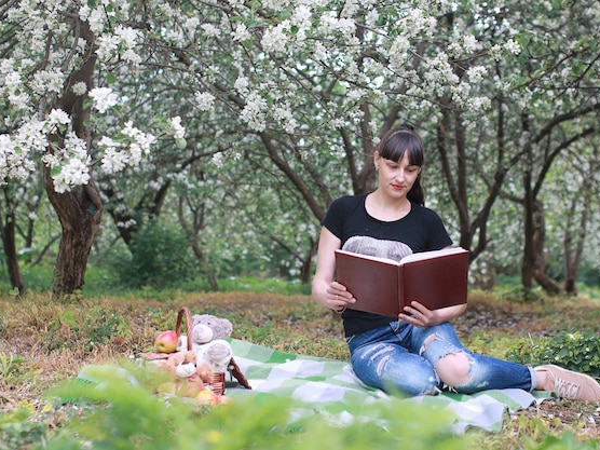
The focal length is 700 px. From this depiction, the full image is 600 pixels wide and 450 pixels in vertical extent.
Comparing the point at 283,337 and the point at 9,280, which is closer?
the point at 283,337

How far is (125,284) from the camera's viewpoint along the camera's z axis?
29.5 ft

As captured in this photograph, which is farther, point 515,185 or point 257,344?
point 515,185

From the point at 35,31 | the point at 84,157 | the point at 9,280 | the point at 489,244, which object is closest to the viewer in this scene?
the point at 84,157

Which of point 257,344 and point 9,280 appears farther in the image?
point 9,280

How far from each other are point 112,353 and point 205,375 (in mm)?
1161

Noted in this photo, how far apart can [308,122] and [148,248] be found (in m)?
4.14

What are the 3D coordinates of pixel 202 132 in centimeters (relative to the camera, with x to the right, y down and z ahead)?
(-102, -97, 727)

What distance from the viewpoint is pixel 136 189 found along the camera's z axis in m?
8.89

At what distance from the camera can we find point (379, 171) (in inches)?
143

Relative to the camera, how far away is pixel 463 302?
3.24 m

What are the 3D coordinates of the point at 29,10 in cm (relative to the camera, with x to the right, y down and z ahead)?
(-139, -110, 356)

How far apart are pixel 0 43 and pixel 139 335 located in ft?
6.71

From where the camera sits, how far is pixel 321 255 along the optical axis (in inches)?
145

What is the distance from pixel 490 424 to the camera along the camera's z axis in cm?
277

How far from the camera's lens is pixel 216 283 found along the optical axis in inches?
389

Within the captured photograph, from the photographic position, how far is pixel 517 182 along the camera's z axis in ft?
34.3

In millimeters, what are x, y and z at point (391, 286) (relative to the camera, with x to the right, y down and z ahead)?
(408, 275, 3114)

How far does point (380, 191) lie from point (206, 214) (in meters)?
7.59

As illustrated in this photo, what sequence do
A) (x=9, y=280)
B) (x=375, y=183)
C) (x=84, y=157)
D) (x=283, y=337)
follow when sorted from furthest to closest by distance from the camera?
(x=9, y=280)
(x=375, y=183)
(x=283, y=337)
(x=84, y=157)

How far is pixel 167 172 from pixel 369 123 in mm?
3542

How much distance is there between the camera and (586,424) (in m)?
3.00

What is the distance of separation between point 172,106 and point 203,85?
70.3 inches
